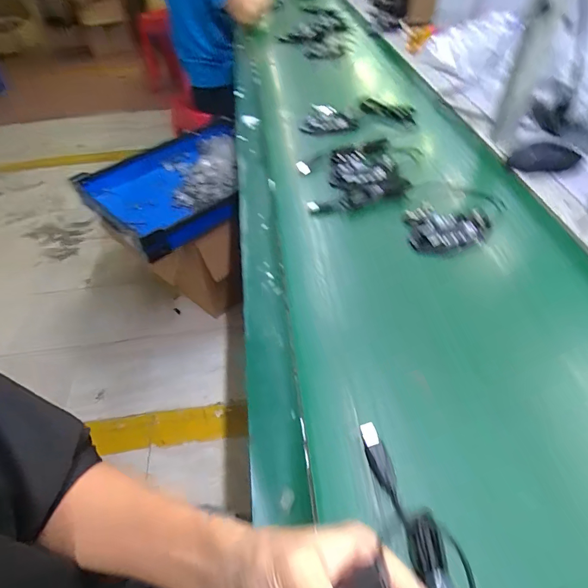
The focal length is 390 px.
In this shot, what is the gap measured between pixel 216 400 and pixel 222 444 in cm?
13.1

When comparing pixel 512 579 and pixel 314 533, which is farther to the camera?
pixel 512 579

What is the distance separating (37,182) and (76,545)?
2275mm

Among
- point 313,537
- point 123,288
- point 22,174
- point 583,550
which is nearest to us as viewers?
point 313,537

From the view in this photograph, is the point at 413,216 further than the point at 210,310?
No

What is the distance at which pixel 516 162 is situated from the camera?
63.0 cm

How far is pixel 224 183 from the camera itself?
1187mm

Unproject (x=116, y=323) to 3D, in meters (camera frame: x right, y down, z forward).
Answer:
(-0.622, 0.102, 1.348)

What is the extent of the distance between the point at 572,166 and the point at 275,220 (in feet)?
1.580

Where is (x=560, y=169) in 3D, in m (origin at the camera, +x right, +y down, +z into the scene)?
(0.425, -0.198, 0.616)

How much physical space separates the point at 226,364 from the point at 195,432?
0.225 meters

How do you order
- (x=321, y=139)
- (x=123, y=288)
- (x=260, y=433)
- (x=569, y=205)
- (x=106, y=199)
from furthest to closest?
(x=123, y=288) → (x=106, y=199) → (x=321, y=139) → (x=569, y=205) → (x=260, y=433)

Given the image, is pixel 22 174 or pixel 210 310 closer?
pixel 210 310

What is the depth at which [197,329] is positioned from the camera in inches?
53.77

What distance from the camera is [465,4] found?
3.577ft

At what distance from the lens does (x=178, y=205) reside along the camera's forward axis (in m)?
1.194

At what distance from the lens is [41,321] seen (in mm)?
1341

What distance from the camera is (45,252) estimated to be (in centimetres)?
165.8

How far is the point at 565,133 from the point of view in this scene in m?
0.722

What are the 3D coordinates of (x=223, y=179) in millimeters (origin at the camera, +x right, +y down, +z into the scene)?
(-217, -352, 1187)

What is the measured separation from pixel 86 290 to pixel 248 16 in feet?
3.692

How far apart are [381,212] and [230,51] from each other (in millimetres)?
1061

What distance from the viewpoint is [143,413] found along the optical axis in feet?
3.853
